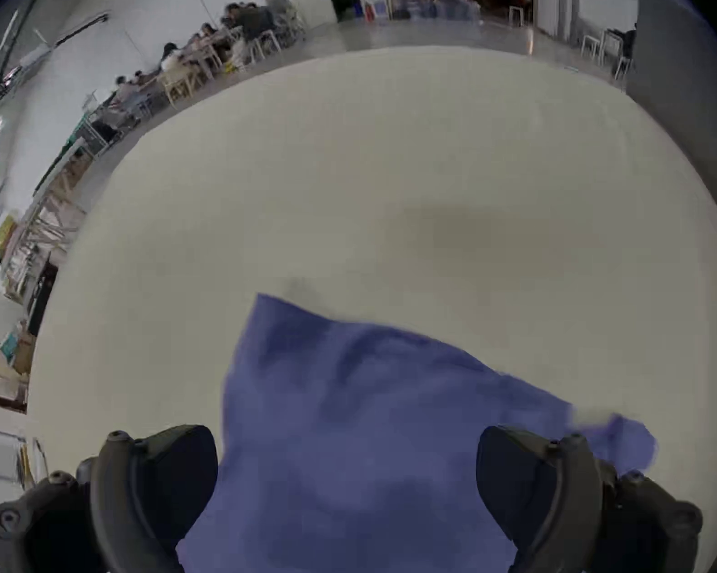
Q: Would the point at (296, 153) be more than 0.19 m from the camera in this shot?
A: yes
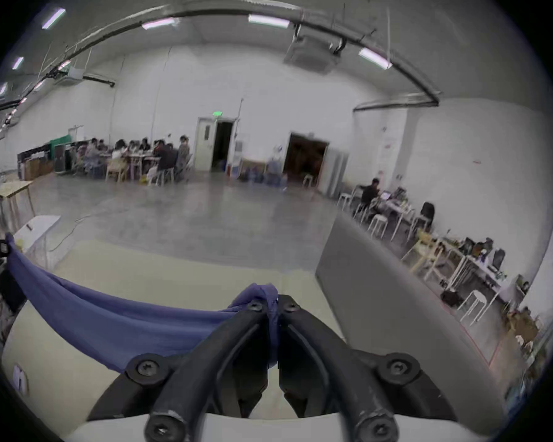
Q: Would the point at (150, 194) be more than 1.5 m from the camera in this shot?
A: yes
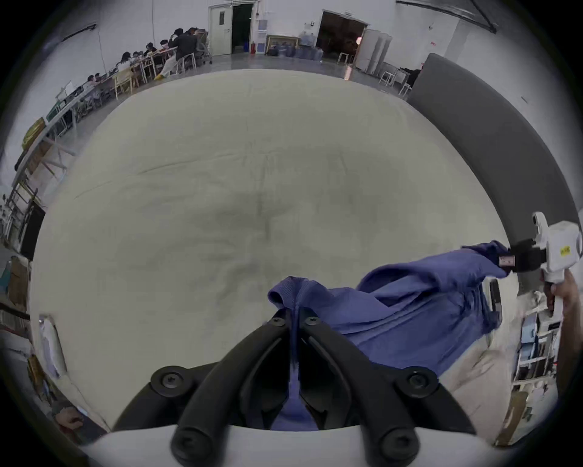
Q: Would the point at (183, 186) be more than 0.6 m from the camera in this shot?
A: no
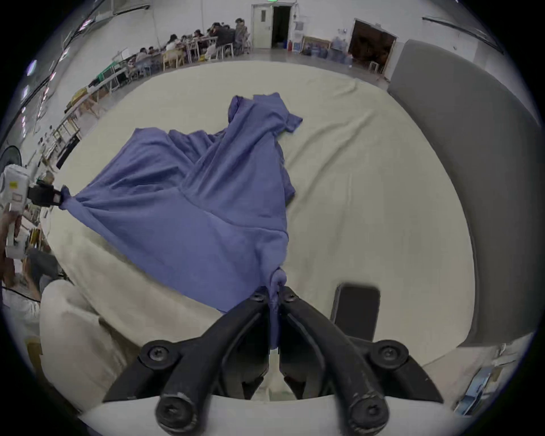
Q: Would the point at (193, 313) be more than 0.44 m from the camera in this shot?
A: no
